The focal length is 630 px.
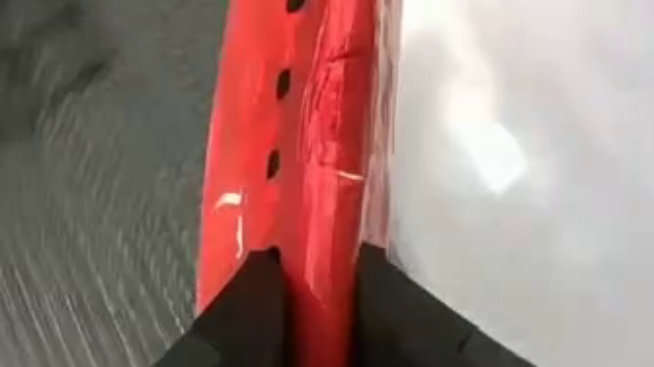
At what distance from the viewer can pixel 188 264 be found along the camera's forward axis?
20.9 cm

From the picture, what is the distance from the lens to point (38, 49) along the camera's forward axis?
0.23 m

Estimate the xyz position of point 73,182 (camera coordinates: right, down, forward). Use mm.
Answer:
(-92, 0, 219)

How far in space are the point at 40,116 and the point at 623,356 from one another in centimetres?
20.6

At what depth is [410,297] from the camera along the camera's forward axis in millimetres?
87

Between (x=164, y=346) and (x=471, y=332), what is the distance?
0.509ft

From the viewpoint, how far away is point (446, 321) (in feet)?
0.26

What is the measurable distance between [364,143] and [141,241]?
0.13 meters

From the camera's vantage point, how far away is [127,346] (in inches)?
8.32

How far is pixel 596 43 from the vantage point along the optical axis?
0.635 ft

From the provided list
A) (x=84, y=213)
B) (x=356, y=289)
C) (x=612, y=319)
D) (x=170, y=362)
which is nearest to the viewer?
(x=170, y=362)

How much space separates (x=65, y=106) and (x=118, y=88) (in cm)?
2.2

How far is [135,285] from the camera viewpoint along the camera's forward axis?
0.696 feet

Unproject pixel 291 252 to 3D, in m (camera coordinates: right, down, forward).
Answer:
(-0.006, 0.011, 0.102)

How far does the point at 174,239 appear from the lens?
21.1 centimetres

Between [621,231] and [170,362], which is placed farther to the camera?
[621,231]

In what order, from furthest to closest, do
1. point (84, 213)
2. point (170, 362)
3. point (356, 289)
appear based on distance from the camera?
1. point (84, 213)
2. point (356, 289)
3. point (170, 362)

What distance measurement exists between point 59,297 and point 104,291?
0.02m

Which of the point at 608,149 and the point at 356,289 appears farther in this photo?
the point at 608,149

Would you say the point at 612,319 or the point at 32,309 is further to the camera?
the point at 32,309

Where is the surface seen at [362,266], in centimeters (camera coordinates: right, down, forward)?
(0.5, 1.3, 9.9)

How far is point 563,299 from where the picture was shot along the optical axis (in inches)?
7.49
